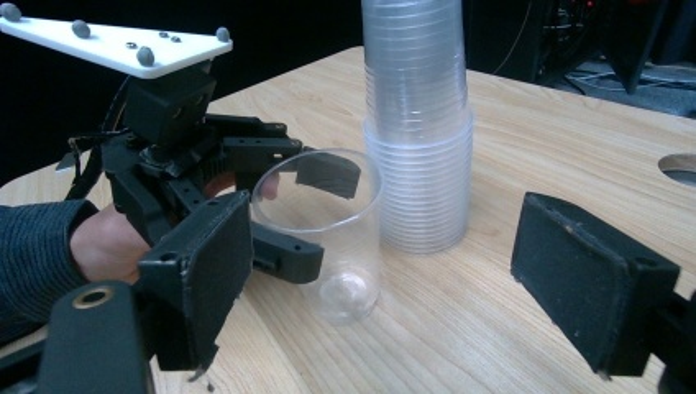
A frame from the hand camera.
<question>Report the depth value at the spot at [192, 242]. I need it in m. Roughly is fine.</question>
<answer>0.07 meters.</answer>
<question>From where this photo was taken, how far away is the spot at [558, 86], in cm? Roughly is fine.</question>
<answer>172 centimeters.</answer>
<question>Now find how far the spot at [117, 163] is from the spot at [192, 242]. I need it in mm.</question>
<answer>144 millimeters.</answer>
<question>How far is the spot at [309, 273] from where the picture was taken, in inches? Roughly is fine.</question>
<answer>7 inches.</answer>
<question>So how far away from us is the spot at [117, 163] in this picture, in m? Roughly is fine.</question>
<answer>0.18 meters.</answer>
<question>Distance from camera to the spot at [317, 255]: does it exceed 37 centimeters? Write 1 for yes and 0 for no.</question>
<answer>0</answer>
